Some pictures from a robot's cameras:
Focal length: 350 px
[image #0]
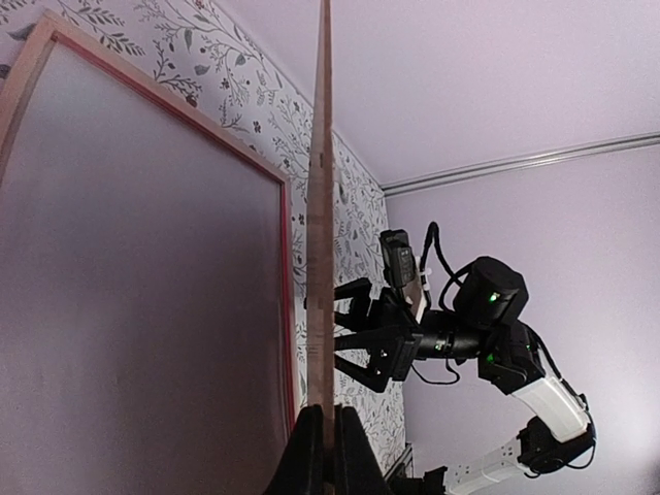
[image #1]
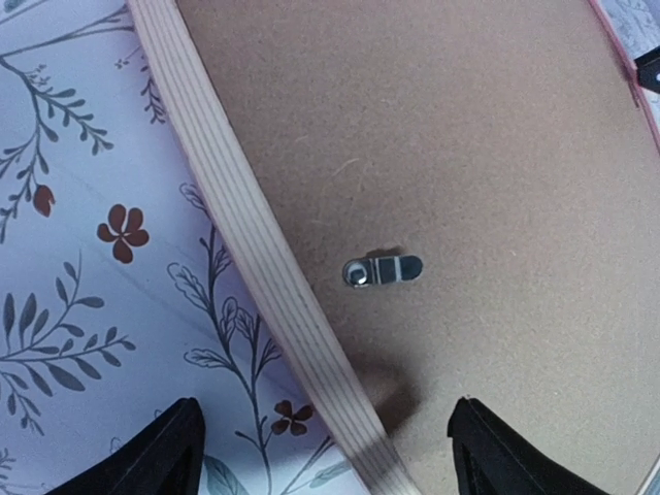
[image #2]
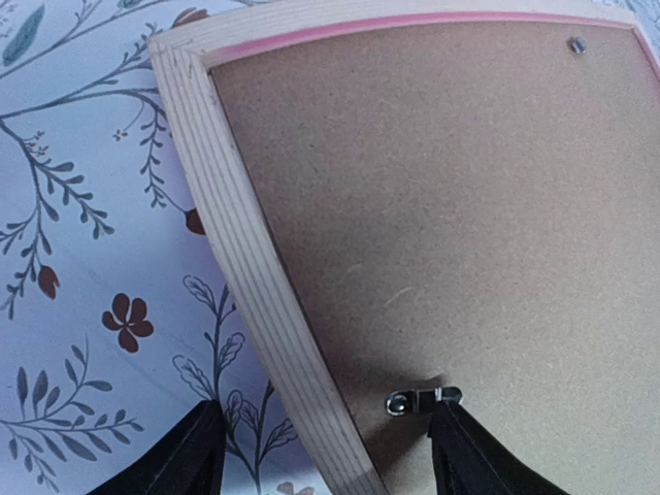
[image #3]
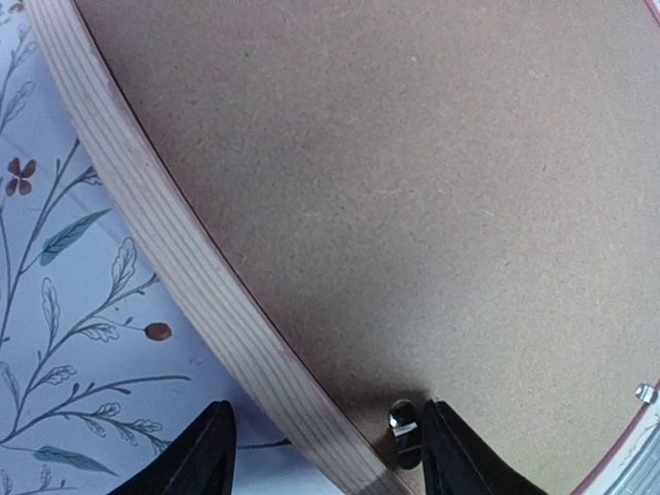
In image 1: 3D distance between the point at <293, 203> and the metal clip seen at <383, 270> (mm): 35
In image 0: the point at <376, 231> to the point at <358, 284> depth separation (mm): 432
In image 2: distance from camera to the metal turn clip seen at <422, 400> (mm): 95
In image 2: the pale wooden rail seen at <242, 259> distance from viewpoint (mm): 90
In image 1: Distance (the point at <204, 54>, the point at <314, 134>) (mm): 49
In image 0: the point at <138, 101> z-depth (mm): 242
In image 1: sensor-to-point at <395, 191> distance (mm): 119
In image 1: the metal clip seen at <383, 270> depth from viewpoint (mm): 108
